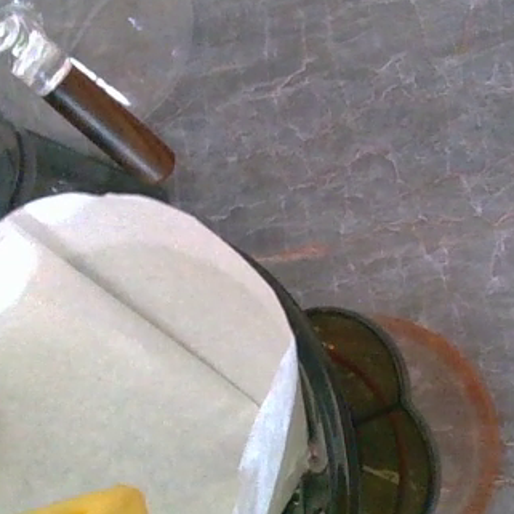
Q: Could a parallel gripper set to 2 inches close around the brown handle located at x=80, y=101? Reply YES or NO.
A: YES
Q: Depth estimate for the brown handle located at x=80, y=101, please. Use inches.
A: About 10 inches from the camera.
